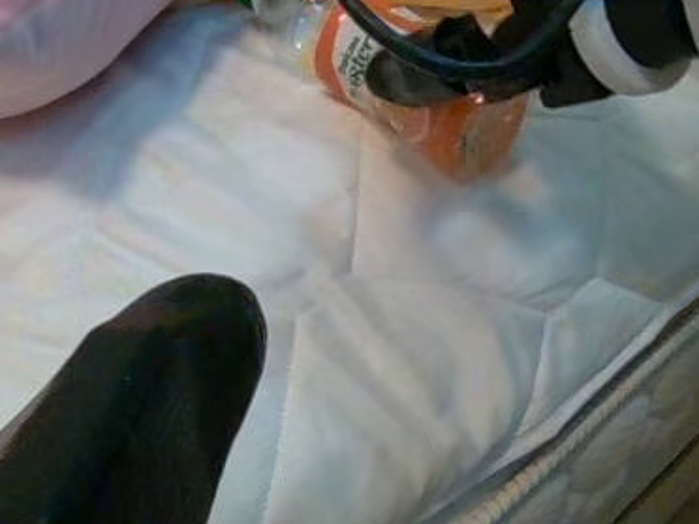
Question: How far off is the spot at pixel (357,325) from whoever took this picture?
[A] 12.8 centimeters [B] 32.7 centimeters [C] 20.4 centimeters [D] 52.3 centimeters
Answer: [B] 32.7 centimeters

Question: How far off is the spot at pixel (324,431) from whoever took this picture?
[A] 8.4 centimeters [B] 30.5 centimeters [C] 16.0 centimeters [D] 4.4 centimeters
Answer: [B] 30.5 centimeters

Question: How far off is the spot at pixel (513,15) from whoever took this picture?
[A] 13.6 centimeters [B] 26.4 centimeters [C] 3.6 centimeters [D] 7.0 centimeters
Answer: [B] 26.4 centimeters

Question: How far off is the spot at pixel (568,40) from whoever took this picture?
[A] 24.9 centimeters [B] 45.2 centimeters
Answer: [A] 24.9 centimeters

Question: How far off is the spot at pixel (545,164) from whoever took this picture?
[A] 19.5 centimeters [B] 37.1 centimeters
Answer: [B] 37.1 centimeters

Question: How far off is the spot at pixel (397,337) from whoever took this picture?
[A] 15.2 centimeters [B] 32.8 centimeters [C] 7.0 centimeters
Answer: [B] 32.8 centimeters

